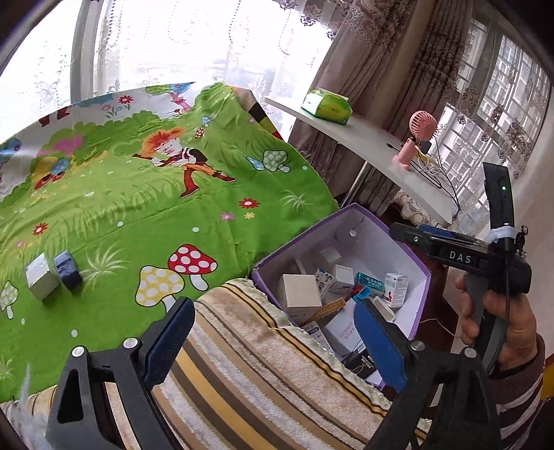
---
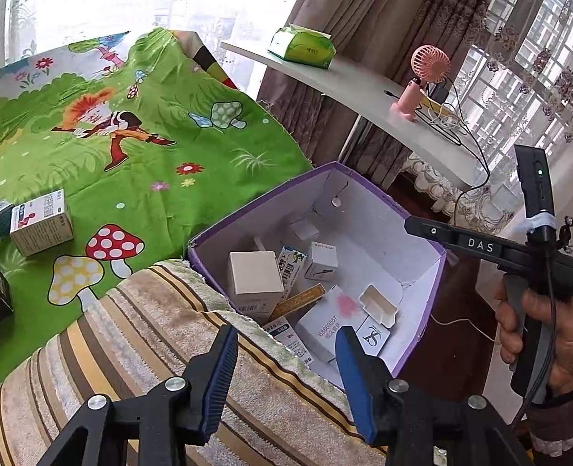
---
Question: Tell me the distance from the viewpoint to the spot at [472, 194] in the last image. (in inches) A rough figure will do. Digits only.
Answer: 52

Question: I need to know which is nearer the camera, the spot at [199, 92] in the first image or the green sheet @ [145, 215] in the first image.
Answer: green sheet @ [145, 215] in the first image

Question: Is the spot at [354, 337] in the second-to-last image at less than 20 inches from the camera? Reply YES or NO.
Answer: YES

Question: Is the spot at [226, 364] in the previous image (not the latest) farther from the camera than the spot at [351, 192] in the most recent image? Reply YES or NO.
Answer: NO

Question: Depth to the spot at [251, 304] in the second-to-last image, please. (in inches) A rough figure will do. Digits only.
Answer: 8

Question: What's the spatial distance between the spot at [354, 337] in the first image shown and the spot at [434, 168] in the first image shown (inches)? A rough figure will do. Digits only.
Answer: 31

